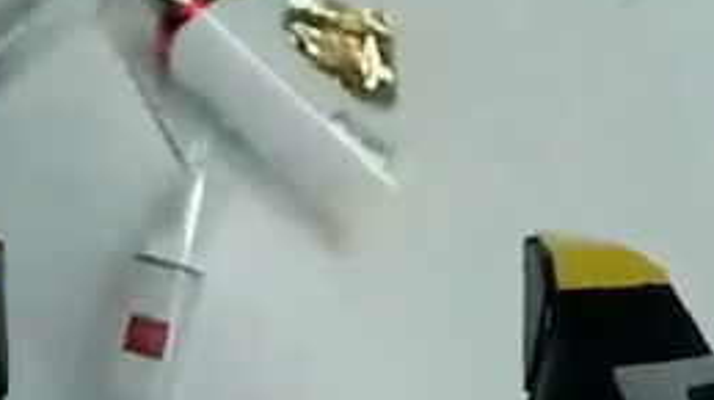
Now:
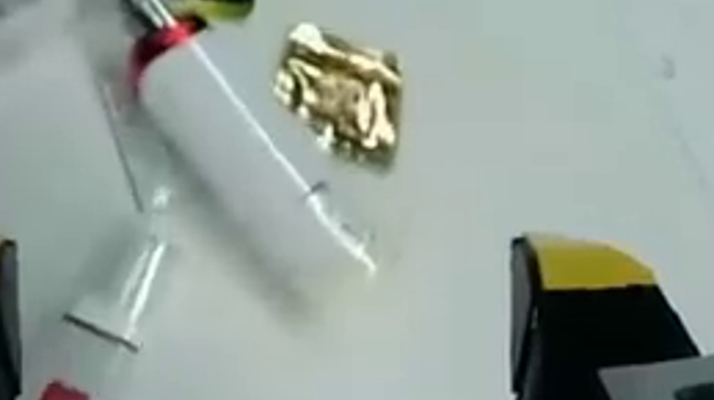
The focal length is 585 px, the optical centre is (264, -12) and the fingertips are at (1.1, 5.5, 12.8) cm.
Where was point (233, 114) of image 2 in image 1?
[254, 71]
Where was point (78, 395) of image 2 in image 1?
[158, 324]
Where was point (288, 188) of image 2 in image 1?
[313, 118]
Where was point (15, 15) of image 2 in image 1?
[47, 5]
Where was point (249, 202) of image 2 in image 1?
[278, 144]
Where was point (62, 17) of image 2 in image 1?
[89, 5]
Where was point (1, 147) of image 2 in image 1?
[44, 123]
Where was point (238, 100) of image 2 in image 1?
[256, 59]
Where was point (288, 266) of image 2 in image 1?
[317, 192]
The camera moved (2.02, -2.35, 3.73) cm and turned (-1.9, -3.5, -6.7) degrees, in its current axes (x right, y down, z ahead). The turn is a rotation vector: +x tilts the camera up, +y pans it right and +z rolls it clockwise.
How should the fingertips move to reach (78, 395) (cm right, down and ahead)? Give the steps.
In image 1: (158, 324)
Lens distortion: too large to triangulate
Depth ~ 14.8 cm
Right of the camera ~ -6.0 cm
Down from the camera ~ 13.2 cm
From the fingertips = (right, down, depth) - fingertips = (-6.0, 13.2, 14.8) - (1.1, 5.5, 12.8) = (-7.1, 7.7, 2.0) cm
If I closed now, would that point be between the fingertips? no
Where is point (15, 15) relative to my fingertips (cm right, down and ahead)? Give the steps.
In image 1: (47, 5)
Lens distortion: too large to triangulate
Depth ~ 23.4 cm
Right of the camera ~ -10.7 cm
Down from the camera ~ 1.2 cm
From the fingertips = (right, down, depth) - fingertips = (-10.7, 1.2, 23.4) - (1.1, 5.5, 12.8) = (-11.8, -4.3, 10.6) cm
If I closed now, would that point be between the fingertips? no
